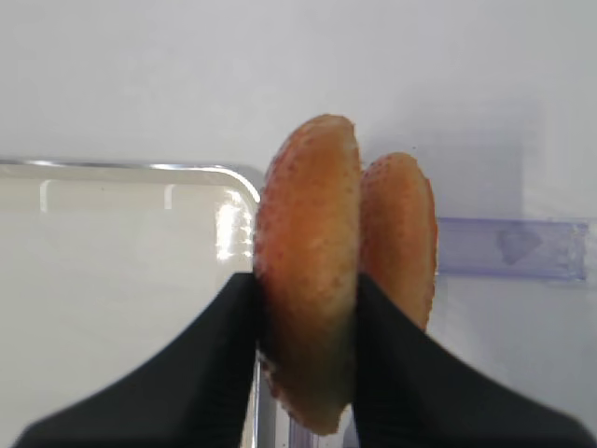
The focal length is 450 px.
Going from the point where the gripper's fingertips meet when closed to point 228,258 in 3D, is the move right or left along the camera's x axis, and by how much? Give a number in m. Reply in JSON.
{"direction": "left", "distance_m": 0.044}

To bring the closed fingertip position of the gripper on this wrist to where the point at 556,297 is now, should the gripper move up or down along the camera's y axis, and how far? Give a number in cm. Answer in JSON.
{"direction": "down", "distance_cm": 2.5}

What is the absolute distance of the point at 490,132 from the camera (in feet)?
0.861

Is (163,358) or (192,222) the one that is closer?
(163,358)

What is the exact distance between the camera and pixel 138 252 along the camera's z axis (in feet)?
0.928

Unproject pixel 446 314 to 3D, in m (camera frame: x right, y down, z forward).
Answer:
(0.086, 0.061, 0.270)

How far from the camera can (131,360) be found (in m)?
0.286

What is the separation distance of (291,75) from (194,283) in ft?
0.456

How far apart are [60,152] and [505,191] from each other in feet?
0.877

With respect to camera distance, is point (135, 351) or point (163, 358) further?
point (135, 351)

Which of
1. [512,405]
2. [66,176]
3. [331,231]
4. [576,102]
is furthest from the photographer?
[66,176]

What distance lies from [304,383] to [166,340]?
20.1 cm

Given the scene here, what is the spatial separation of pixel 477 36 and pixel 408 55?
0.129 ft

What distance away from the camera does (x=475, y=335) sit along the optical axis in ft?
0.882

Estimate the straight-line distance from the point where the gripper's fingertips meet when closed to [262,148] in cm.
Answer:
16.5

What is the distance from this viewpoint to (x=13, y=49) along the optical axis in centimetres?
28.0

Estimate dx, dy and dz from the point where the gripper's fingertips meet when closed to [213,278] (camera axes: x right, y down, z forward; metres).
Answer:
(-0.054, 0.017, 0.157)

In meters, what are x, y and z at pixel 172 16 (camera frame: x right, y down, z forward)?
(-0.076, -0.115, 0.272)

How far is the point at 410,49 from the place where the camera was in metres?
0.263

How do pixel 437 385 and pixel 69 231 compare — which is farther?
pixel 69 231

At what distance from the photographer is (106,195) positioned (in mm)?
283

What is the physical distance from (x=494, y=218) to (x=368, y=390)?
20.2 centimetres

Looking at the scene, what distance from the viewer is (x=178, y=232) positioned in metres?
0.280

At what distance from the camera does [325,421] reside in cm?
11.0

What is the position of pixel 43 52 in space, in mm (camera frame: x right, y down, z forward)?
(-156, -95, 279)

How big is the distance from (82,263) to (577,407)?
309 mm

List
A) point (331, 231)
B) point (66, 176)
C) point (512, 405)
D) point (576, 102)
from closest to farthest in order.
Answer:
point (512, 405) < point (331, 231) < point (576, 102) < point (66, 176)
